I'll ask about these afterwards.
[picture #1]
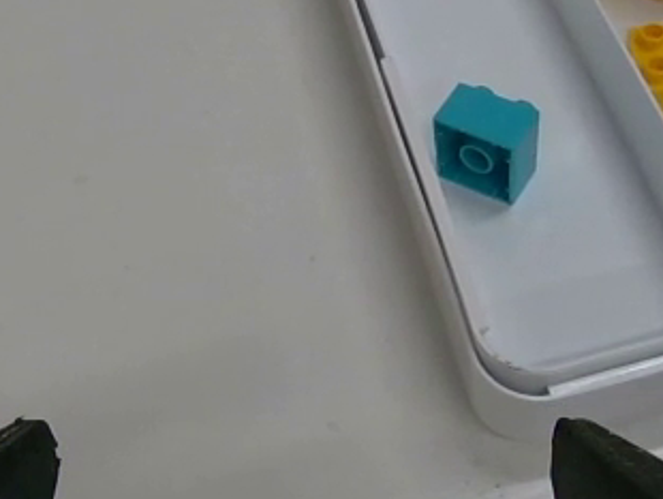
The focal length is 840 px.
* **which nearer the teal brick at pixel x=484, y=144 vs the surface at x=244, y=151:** the teal brick at pixel x=484, y=144
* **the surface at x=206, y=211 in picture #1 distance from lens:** 34 centimeters
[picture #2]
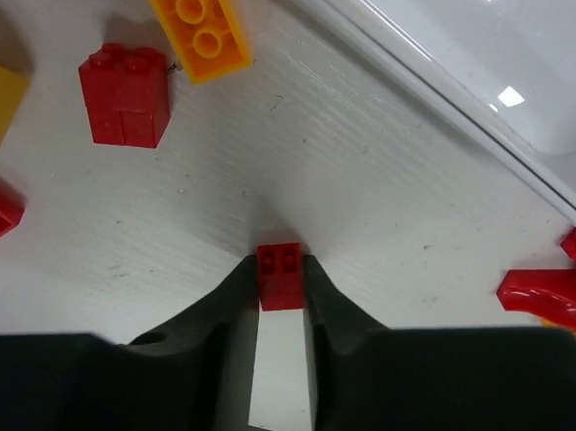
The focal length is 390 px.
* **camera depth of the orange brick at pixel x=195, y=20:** 9 centimeters
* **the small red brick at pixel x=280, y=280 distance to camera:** 14 centimeters
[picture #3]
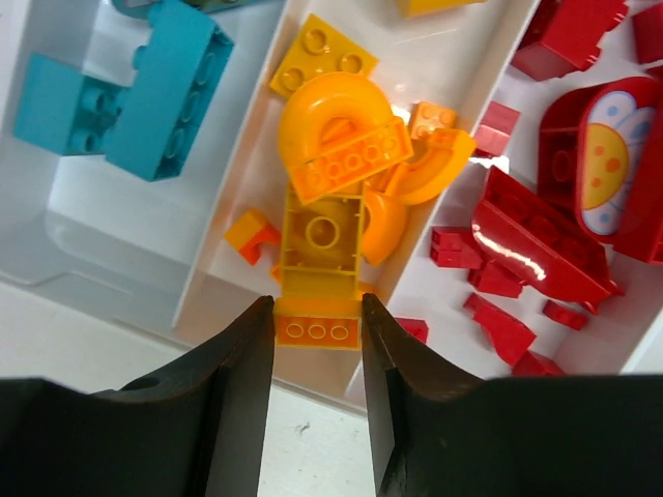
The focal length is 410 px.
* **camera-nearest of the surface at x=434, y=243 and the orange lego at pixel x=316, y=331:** the orange lego at pixel x=316, y=331
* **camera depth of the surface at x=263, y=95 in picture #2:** 11 centimeters
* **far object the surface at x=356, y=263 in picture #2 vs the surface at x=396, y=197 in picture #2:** the surface at x=356, y=263 in picture #2
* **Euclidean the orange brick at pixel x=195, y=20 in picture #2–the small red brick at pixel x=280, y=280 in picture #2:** 9 centimeters
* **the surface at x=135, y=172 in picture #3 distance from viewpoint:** 15 centimeters
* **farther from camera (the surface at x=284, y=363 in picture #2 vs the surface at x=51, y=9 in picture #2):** the surface at x=284, y=363 in picture #2
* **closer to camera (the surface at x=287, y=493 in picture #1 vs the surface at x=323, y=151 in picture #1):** the surface at x=287, y=493 in picture #1
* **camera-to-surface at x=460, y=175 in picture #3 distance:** 19 centimeters
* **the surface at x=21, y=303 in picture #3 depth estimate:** 21 centimeters
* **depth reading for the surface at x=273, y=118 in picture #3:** 18 centimeters
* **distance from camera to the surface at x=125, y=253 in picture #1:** 34 centimeters
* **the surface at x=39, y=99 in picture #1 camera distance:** 39 centimeters
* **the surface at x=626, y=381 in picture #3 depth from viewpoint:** 3 centimeters
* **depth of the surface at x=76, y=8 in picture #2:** 9 centimeters
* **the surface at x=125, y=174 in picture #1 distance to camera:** 36 centimeters
